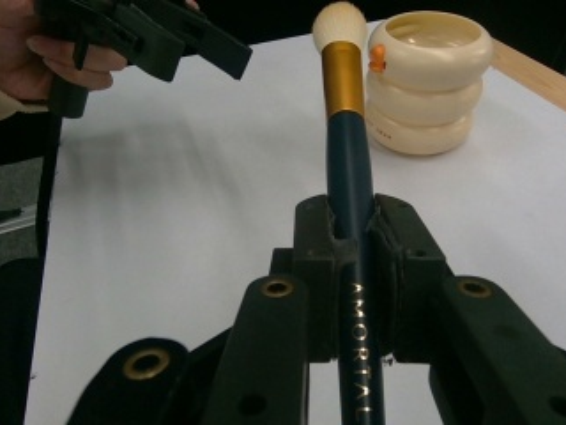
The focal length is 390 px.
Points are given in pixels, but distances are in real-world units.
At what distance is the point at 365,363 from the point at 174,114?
40.0 cm

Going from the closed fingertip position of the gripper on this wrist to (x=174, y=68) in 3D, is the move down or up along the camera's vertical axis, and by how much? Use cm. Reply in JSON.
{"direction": "up", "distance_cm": 8.3}

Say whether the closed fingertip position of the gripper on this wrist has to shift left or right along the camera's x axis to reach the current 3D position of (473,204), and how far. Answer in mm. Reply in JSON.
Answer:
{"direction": "right", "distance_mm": 137}

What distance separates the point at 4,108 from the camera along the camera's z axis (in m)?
0.31

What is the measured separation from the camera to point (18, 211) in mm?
1363

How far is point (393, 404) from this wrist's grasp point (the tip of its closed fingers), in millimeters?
142

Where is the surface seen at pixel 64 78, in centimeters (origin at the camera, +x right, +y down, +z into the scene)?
(-15.8, -9.8, 29.4)

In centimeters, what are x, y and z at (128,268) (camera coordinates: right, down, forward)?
(-11.2, 4.1, 29.0)

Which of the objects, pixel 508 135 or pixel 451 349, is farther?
pixel 508 135

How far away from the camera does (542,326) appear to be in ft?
0.74

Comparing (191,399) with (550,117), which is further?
(550,117)

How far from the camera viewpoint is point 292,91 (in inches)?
17.58

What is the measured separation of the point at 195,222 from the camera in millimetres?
316

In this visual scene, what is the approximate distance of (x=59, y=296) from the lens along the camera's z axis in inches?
10.96

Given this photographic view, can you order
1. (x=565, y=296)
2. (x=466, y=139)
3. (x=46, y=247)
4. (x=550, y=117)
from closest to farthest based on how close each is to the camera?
(x=565, y=296) < (x=46, y=247) < (x=466, y=139) < (x=550, y=117)

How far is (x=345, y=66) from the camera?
0.431 feet

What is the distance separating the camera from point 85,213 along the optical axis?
13.14 inches

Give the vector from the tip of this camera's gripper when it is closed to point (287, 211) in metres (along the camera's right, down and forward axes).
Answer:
(-0.014, -0.007, 0.204)

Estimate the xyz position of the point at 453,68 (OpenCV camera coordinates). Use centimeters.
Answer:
(13.0, -11.0, 28.1)

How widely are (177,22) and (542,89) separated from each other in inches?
17.19

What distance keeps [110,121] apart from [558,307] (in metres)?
0.44

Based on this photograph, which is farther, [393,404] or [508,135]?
[508,135]

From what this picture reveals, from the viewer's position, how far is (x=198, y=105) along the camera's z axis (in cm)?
43.9

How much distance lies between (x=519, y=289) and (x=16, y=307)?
398 millimetres

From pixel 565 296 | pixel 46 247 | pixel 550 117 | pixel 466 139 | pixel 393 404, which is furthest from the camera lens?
pixel 550 117

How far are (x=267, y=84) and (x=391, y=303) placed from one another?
42.4 cm

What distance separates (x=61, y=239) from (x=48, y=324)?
77 mm
